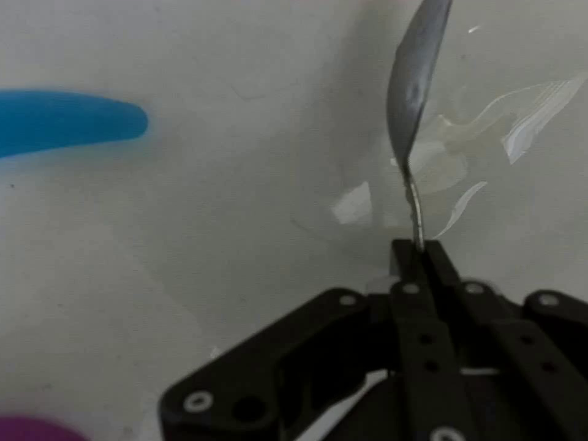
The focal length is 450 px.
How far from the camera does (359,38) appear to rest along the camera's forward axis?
6.58 inches

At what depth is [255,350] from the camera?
0.100m

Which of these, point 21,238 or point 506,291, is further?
point 506,291

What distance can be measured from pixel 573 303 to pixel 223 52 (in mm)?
138

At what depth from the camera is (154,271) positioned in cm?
17.4

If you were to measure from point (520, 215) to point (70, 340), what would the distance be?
18.6 cm

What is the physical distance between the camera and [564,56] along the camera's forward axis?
0.175m

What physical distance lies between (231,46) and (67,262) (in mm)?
98

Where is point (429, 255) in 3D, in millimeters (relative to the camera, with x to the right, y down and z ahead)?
(46, 12, 149)

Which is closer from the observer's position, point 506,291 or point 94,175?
point 94,175

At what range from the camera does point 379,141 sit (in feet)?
0.571

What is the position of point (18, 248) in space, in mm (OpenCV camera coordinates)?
(-97, 10, 168)

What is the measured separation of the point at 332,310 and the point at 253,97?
8.9cm

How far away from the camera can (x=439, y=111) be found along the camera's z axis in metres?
0.175

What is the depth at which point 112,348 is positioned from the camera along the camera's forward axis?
0.178m

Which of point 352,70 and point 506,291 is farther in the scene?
point 506,291

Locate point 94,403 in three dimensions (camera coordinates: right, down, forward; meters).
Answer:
(-0.077, 0.071, 0.180)

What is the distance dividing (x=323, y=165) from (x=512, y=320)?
93mm

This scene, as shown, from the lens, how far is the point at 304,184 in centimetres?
17.4

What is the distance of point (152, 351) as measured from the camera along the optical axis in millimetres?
179

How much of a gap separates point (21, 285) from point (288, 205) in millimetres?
100
